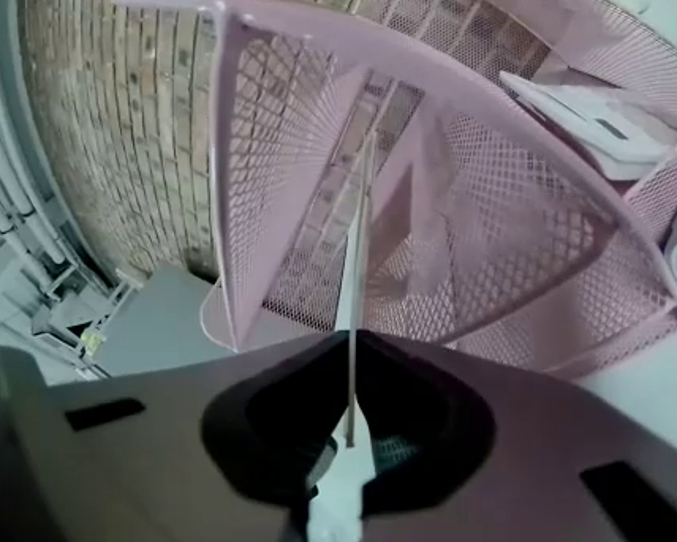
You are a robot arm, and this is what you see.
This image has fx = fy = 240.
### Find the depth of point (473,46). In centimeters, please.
23.2

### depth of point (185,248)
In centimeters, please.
90.8

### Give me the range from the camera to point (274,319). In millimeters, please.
954

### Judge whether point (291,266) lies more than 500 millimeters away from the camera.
Yes

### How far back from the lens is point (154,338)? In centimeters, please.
74.5

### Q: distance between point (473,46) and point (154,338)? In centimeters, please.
116.1

